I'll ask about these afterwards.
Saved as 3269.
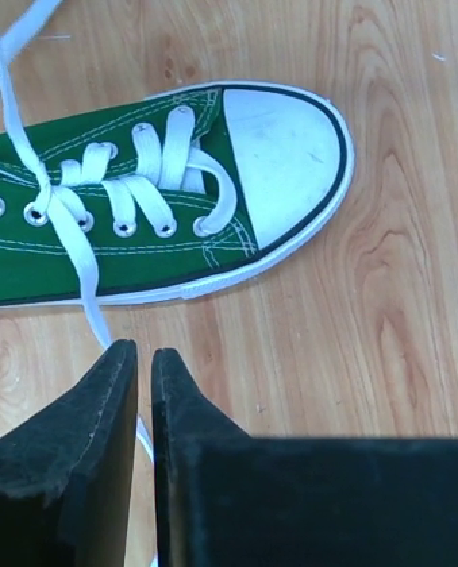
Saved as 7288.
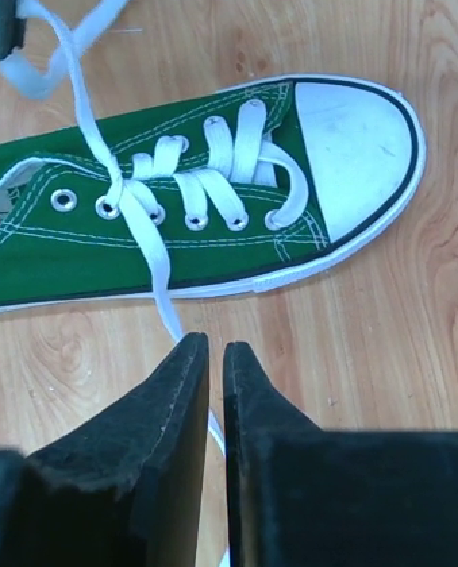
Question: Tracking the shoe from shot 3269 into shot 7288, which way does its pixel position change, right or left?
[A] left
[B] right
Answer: [B]

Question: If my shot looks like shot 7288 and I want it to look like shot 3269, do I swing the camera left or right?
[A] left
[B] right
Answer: [B]

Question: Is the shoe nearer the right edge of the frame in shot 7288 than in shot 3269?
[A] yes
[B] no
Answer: [A]

